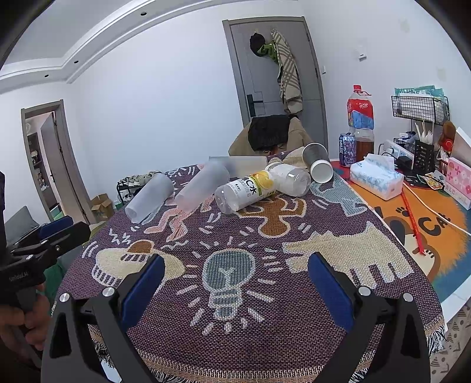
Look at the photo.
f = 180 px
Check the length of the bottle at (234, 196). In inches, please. 5.4 inches or so.
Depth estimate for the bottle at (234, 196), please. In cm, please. I'd say 36.7 centimetres.
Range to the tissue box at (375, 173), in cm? Approximately 34.0 centimetres.
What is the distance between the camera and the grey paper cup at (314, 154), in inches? Its depth is about 18.4 inches.
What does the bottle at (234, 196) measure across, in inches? It's about 2.3 inches across.
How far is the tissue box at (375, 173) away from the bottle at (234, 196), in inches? It's about 13.7 inches.
